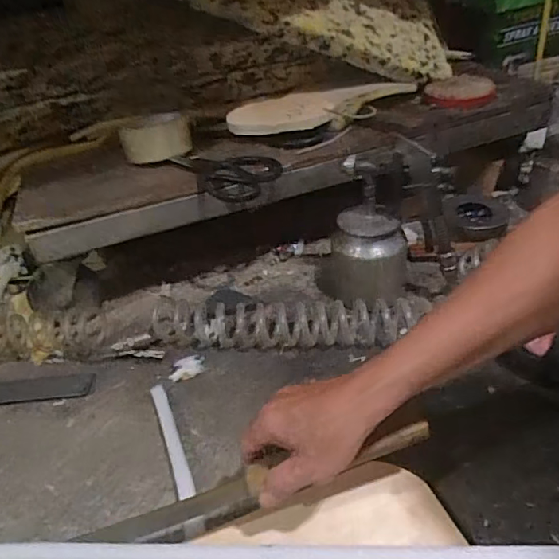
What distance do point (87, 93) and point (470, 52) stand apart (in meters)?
0.707

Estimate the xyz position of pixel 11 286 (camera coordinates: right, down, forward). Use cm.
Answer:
(-43.5, 1.1, 82.3)

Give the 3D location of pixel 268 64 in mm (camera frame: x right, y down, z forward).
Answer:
(-17, -348, 822)

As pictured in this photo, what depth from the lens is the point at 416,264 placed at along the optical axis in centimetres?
77.8

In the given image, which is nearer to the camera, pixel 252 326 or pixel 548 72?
pixel 252 326

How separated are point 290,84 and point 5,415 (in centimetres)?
66.4

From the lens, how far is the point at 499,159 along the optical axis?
0.848 m

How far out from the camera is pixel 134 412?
603mm

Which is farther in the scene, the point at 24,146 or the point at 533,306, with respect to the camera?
the point at 24,146

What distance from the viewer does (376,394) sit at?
1.172ft

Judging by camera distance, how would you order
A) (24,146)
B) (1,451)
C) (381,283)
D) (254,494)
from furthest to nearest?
(24,146) > (381,283) > (1,451) > (254,494)

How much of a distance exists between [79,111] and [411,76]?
527 millimetres

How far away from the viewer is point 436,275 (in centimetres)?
74.3

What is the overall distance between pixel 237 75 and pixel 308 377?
506 mm

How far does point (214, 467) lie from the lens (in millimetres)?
531

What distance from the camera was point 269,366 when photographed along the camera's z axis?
0.640 meters

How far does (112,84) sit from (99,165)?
0.456 feet

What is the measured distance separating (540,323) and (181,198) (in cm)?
45.6

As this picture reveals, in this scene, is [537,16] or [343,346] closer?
[343,346]

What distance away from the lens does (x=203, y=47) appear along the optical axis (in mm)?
766

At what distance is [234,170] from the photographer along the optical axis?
67.4 centimetres

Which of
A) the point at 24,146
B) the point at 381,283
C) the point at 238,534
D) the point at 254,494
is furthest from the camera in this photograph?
the point at 24,146

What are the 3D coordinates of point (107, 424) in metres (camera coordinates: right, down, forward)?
(-0.201, 0.169, 0.592)
